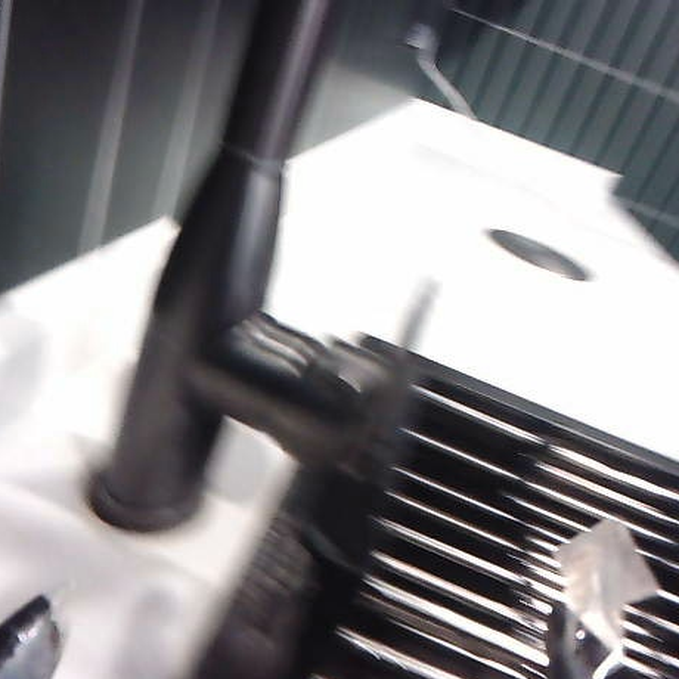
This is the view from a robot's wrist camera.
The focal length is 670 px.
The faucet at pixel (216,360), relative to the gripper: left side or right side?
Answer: left
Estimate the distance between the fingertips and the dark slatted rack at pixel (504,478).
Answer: around 37.3 centimeters
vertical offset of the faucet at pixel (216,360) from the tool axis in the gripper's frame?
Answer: down: 2.5 centimeters
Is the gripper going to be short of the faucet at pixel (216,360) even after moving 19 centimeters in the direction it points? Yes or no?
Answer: no
